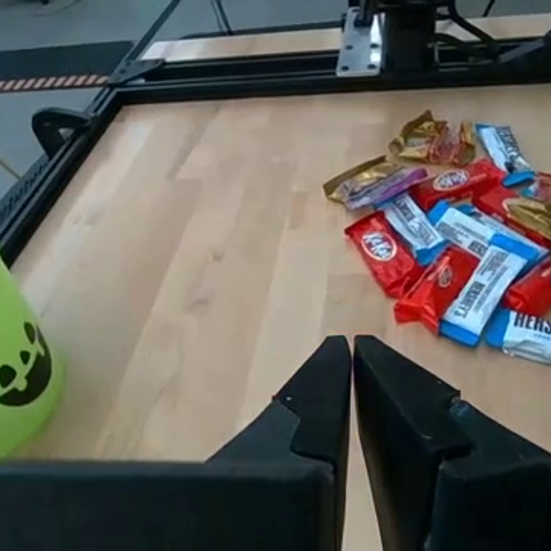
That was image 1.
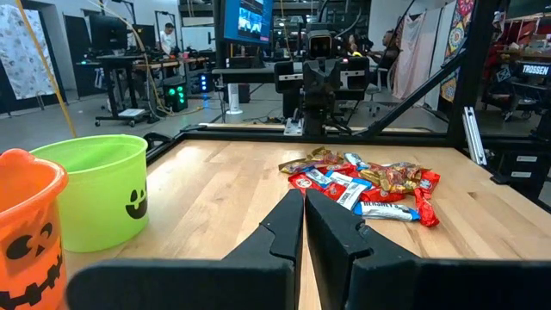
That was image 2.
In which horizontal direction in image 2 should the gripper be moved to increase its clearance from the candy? left
